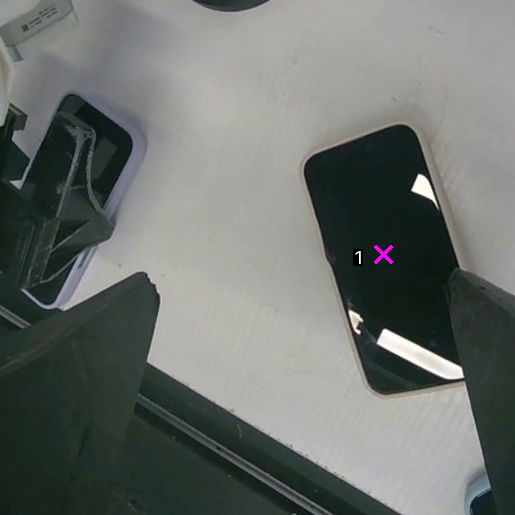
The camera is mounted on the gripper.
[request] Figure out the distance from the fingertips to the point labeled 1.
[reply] 0.144 metres
